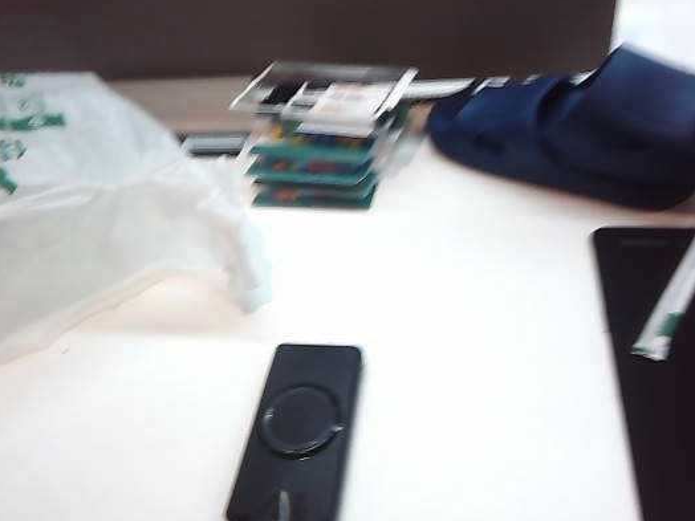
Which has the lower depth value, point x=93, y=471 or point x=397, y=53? Point x=93, y=471.
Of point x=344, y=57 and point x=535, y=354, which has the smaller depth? Point x=535, y=354.
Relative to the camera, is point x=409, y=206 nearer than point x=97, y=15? Yes.
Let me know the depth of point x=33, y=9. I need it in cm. About 76.9 cm.
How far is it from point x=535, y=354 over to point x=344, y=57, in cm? About 45.4 cm.
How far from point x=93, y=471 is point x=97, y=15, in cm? About 58.1 cm.
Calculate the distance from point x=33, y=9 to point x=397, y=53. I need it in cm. About 46.5 cm.
